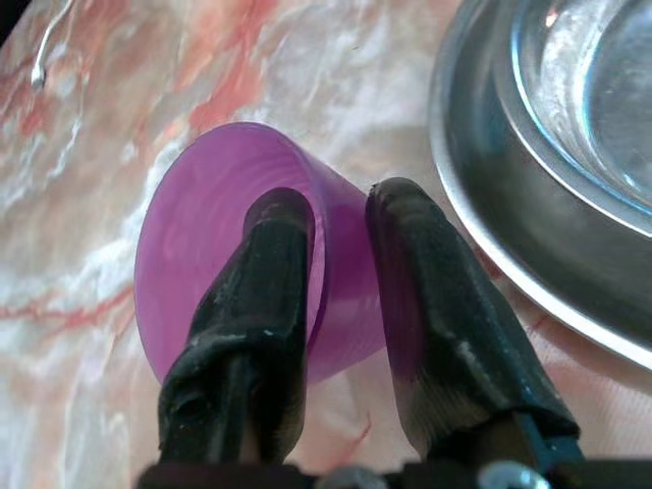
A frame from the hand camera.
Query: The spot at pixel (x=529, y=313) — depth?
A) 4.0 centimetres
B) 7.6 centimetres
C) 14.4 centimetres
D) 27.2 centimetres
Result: C) 14.4 centimetres
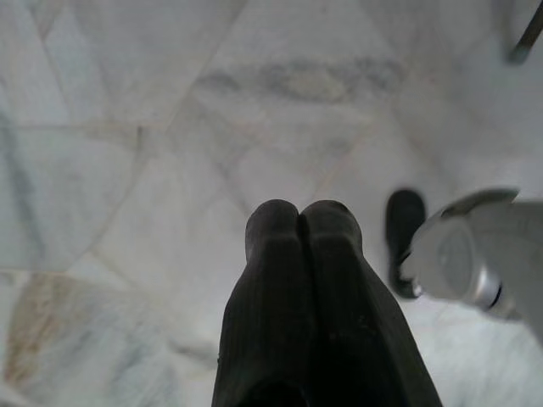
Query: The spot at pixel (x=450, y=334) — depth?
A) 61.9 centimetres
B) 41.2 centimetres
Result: A) 61.9 centimetres
